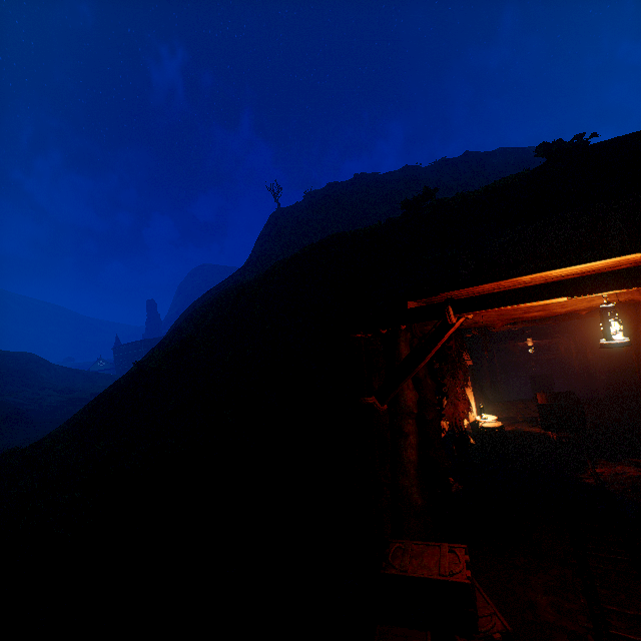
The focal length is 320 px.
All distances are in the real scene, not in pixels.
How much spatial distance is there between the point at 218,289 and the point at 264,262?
17.7 ft

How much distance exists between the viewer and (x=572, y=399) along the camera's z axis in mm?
9742

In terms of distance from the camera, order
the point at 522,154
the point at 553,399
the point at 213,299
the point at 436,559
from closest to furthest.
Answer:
the point at 436,559 < the point at 553,399 < the point at 213,299 < the point at 522,154

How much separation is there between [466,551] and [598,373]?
56.5ft

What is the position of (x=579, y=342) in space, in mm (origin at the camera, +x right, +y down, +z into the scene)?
(12881, 1071, 15945)

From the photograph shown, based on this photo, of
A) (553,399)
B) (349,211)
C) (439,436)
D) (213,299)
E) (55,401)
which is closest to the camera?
(439,436)

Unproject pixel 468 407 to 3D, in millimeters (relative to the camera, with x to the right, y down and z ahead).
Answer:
(3637, 2133, 7891)

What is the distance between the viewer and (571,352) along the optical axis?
18328mm

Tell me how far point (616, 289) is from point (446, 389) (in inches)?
214

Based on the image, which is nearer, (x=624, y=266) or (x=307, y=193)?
(x=624, y=266)

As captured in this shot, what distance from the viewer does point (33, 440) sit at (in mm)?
26594

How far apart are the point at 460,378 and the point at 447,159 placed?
36.5 m

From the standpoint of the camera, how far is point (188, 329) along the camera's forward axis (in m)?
16.6

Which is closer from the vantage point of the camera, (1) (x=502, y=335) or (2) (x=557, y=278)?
(2) (x=557, y=278)

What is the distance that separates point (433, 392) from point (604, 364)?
43.8ft

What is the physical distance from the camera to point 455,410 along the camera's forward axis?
789cm

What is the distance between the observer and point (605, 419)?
1109cm

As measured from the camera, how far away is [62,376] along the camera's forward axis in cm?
5975

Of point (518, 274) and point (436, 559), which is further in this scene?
point (436, 559)

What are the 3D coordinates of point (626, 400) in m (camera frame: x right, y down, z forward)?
(10.52, 2.74, 11.02)

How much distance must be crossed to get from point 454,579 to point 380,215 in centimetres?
3085

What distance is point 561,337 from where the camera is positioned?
18.2m

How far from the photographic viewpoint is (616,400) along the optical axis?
11453 mm
